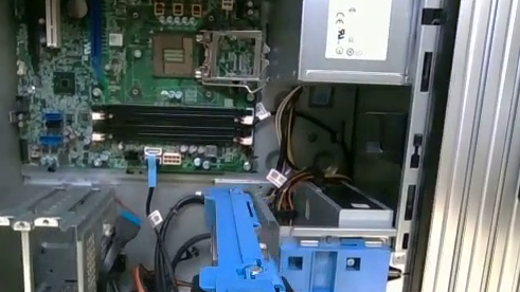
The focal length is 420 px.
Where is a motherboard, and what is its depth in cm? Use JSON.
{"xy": [143, 49], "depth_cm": 42.0}
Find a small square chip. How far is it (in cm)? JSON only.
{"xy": [64, 79], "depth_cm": 42.2}
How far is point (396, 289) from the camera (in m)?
0.31
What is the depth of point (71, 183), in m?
0.45
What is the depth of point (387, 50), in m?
0.29
